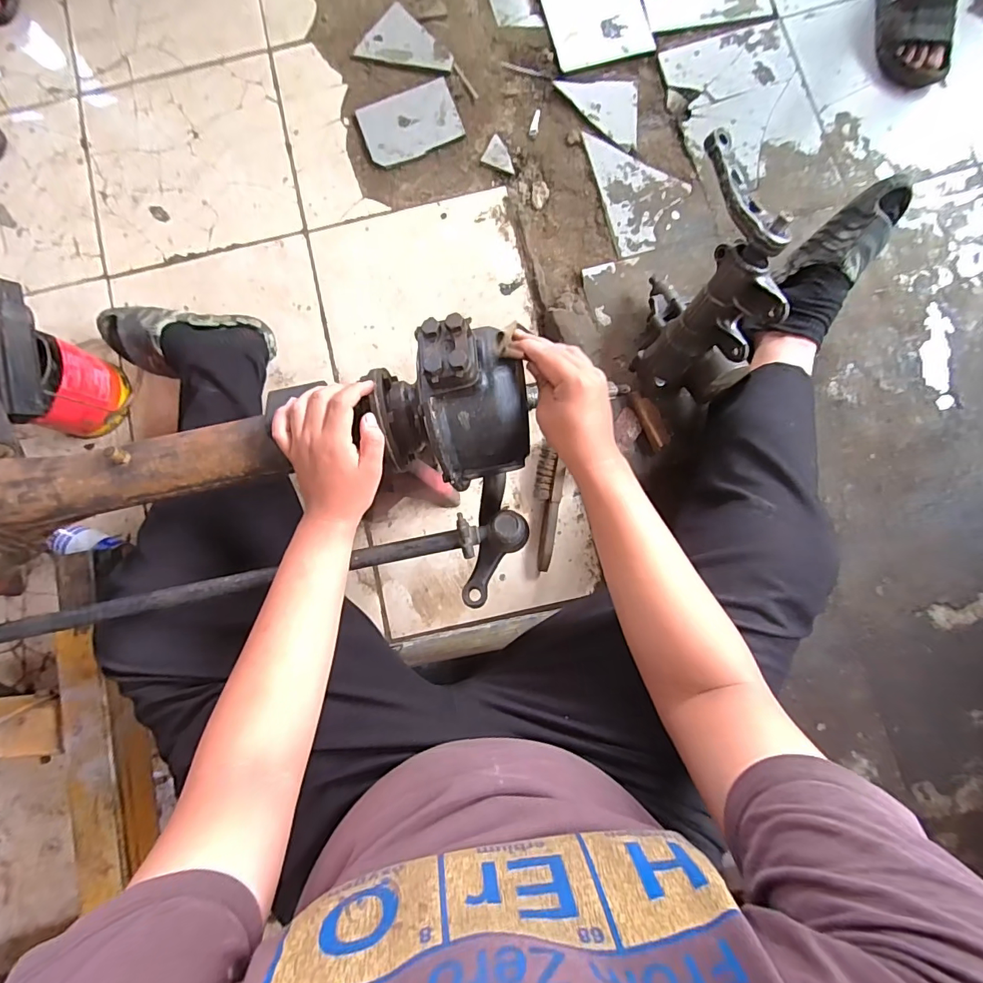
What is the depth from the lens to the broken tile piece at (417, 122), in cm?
90.9
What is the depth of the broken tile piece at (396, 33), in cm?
91.4
